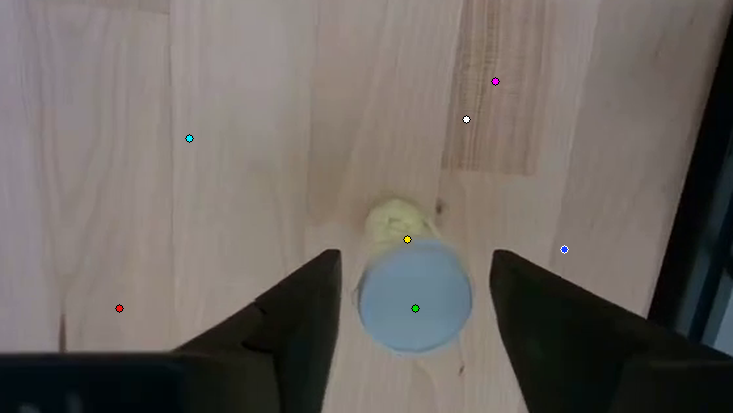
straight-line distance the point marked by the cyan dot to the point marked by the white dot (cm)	10
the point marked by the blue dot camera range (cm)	16
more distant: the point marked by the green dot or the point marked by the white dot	point marked by the white dot
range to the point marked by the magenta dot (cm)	15
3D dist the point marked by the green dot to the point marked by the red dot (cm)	12
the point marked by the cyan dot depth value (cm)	15
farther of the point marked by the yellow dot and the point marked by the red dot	point marked by the red dot
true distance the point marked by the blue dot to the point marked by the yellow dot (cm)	10
